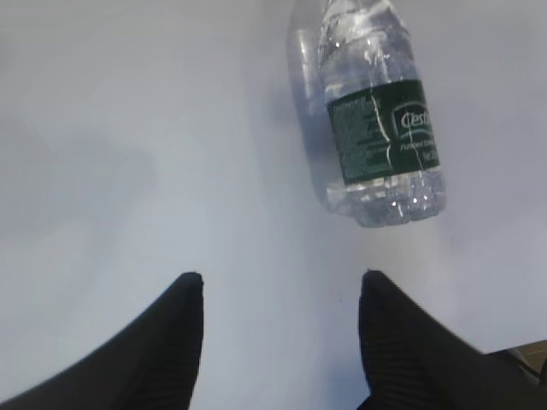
Give the lateral move that would center the gripper on the bottle at x=374, y=100. Answer in cm.
right: 5.5

How much farther forward along the approach axis is the bottle at x=374, y=100 than the fingertips, in cm?
14.3

